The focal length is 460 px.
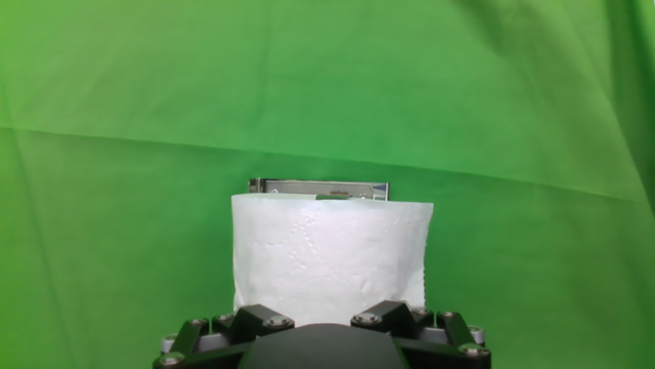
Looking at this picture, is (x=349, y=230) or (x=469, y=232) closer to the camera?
(x=349, y=230)

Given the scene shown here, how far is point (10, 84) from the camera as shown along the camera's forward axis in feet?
1.094

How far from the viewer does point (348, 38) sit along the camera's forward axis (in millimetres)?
339

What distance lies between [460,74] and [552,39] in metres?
0.072

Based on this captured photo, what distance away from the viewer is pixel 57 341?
0.334 m

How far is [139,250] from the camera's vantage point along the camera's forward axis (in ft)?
1.100

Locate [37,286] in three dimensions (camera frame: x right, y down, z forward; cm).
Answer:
(-21.1, 7.6, 33.3)

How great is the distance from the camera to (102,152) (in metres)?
0.335

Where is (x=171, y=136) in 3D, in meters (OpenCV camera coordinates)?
(-0.115, -0.032, 0.336)

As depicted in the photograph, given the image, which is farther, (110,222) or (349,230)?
(110,222)

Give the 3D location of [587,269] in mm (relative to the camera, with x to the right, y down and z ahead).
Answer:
(189, 65, 341)

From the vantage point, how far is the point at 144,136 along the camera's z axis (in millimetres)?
336

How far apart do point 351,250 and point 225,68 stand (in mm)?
205

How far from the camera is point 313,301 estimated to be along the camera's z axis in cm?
18.5

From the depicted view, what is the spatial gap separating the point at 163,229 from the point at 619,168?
336mm

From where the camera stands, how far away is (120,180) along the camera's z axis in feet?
1.100

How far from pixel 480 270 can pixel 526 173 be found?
0.078 m

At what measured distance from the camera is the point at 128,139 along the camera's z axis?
0.335 meters

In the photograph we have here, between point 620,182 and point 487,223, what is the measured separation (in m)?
0.102

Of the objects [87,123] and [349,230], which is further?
[87,123]

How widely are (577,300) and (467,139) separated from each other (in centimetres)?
14.3
